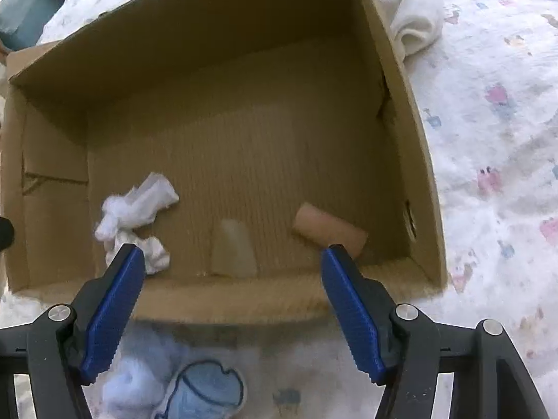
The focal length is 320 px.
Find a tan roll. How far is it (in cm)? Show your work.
Position in the image: (327, 228)
Opposite edges: (321, 248), (336, 216)
Span in pixels = √((336 - 321)² + (248 - 216)²) = 35 px
Actual span ≈ 2.3 cm
Distance from the camera = focal length · actual span / span in pixels = 320 · 2.3 / 35 = 21.0 cm
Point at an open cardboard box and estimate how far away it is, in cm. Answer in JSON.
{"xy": [401, 101], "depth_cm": 12.1}
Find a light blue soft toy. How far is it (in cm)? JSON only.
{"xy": [200, 400], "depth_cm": 14.6}
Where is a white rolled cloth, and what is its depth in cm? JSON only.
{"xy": [411, 14], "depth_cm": 20.1}
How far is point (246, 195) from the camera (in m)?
0.236
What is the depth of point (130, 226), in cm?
24.3
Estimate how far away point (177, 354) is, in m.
0.178
